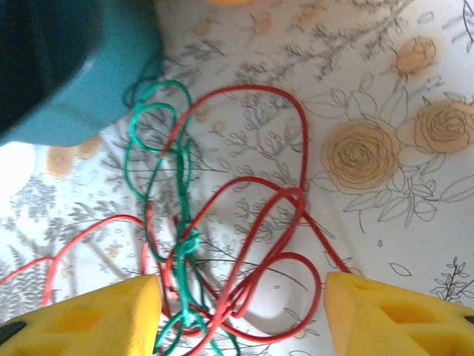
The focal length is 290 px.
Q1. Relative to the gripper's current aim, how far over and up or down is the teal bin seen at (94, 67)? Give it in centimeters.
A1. left by 9.0 cm / up by 5.9 cm

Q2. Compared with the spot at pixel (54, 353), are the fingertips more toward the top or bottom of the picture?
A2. top

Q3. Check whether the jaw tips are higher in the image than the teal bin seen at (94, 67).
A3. no

